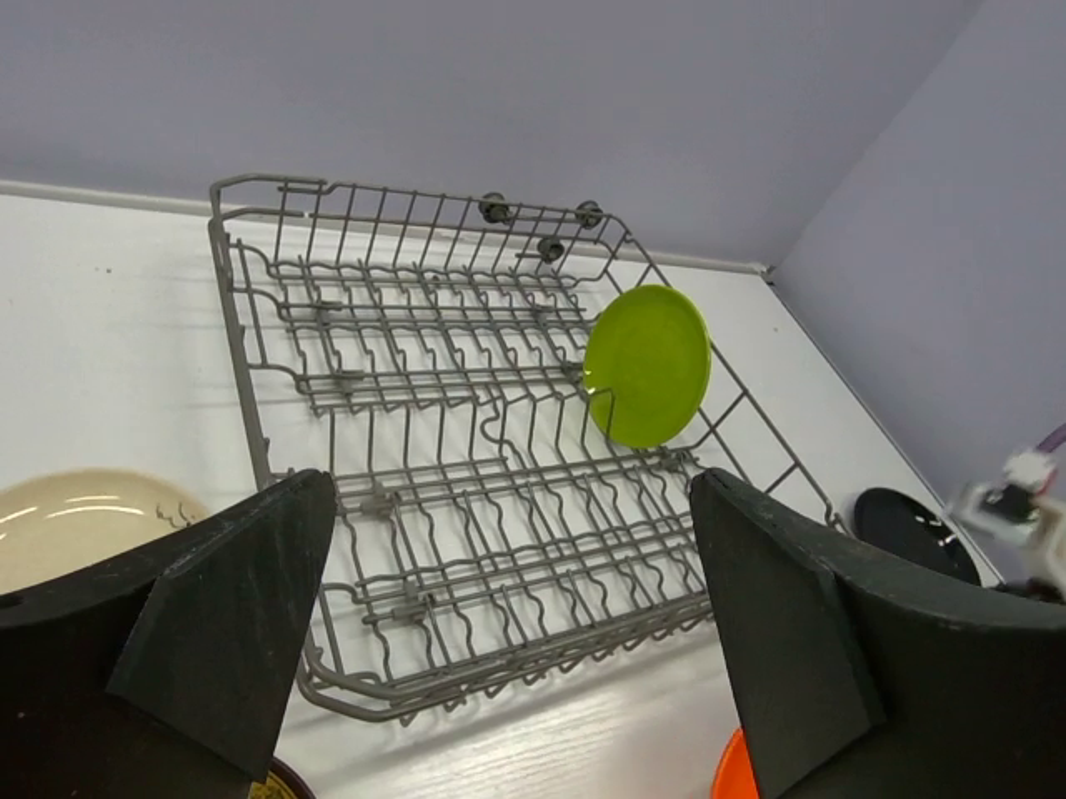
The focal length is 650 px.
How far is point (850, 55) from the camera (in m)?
0.759
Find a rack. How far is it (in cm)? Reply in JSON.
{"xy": [467, 450], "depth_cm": 54.7}
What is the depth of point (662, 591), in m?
0.521
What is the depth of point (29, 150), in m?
0.551
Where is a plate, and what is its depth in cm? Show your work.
Location: (647, 362)
Endpoints: (639, 447), (655, 283)
Size in pixels = √((655 − 639)² + (447 − 283)²) = 165 px
Physical size ≈ 14.8 cm
Distance from the camera = focal length × physical size ÷ size in pixels = 650 × 14.8 ÷ 165 = 58.3 cm
